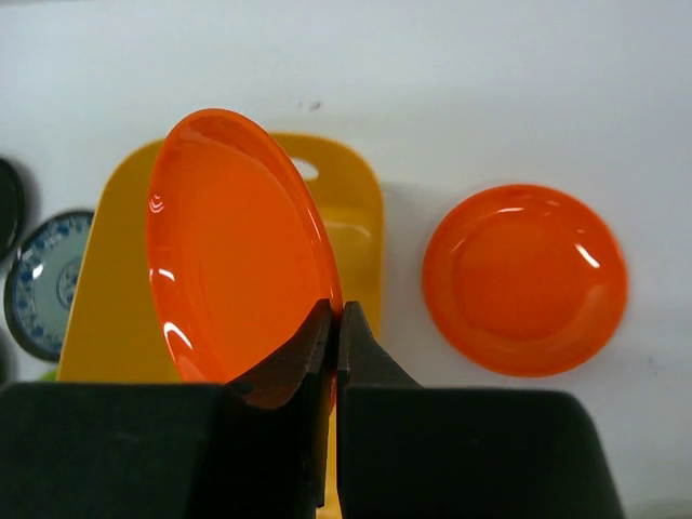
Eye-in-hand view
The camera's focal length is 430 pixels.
The distance between the lens and the spot at pixel (650,463) is 30.2 centimeters.
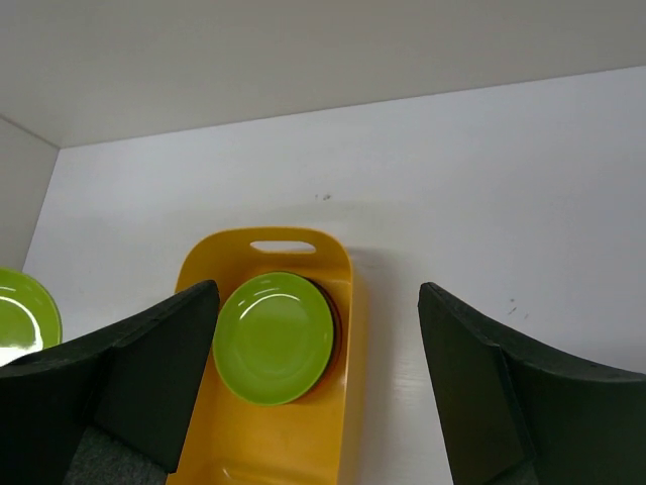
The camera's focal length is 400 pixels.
The distance between the lens and the spot at pixel (538,127) is 48.5 centimeters.
